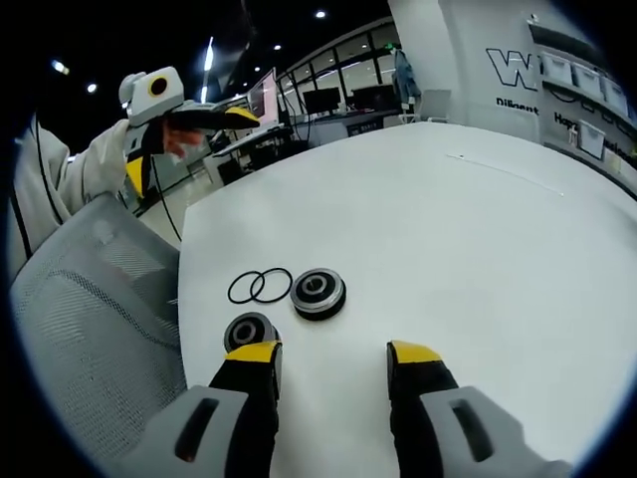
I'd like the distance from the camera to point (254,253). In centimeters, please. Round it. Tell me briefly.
25 centimetres, roughly.

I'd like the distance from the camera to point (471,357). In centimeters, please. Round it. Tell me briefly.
Roughly 10 centimetres from the viewpoint.

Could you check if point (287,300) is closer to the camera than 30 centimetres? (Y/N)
Y

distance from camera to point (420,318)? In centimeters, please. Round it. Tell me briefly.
13 centimetres from the camera.

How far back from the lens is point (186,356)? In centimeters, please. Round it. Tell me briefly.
Roughly 14 centimetres.

